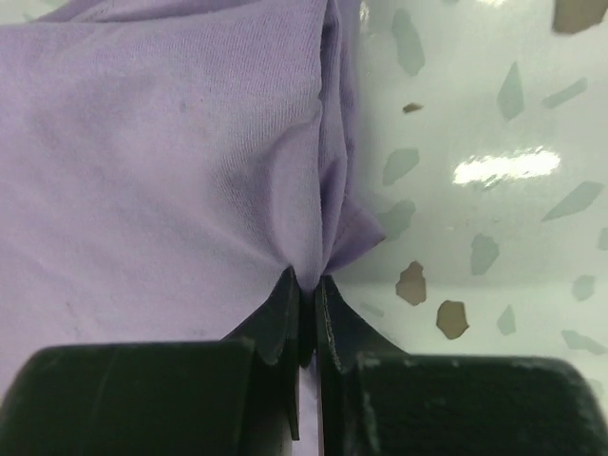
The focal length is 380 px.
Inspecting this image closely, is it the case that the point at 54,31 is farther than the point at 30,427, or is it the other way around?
the point at 54,31

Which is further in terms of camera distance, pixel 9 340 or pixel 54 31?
pixel 9 340

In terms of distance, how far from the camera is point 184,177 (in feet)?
0.425

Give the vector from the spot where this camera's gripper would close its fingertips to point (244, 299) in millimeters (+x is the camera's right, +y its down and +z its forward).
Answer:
(-27, 10, 8)

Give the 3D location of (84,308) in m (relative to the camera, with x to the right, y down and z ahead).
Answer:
(-0.115, 0.037, 0.186)

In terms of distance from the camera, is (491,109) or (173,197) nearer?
(491,109)

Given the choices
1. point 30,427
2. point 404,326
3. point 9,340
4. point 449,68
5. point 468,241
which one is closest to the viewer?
point 30,427

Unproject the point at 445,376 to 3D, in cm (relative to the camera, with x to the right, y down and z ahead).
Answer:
(1.1, 1.2, 3.2)

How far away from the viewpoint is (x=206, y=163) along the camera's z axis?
4.85 inches

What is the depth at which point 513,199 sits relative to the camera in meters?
0.122

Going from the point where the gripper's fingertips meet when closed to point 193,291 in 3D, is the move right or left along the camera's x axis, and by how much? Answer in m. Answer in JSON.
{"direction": "left", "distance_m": 0.050}

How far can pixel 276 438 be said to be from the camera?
62 millimetres

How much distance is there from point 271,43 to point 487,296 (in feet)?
0.383

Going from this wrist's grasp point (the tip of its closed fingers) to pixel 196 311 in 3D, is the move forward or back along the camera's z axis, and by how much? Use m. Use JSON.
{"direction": "forward", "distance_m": 0.019}

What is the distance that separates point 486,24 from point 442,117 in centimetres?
2.6

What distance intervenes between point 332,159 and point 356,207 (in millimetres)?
23

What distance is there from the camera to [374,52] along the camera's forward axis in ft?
0.359

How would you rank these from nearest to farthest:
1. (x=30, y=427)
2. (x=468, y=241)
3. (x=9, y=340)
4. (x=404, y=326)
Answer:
(x=30, y=427) < (x=468, y=241) < (x=404, y=326) < (x=9, y=340)

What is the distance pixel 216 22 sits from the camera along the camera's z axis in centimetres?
10.7

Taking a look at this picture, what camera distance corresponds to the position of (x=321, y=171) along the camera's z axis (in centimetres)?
12.0

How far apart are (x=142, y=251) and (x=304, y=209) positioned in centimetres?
8.0

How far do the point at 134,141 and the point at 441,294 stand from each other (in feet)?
0.418

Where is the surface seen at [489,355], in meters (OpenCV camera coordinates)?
(0.016, 0.011, 0.033)

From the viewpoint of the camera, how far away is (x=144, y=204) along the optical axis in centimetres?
14.6

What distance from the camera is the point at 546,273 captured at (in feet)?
0.434

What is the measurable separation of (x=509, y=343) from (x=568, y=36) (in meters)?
0.111

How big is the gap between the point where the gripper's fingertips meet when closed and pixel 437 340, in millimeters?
62
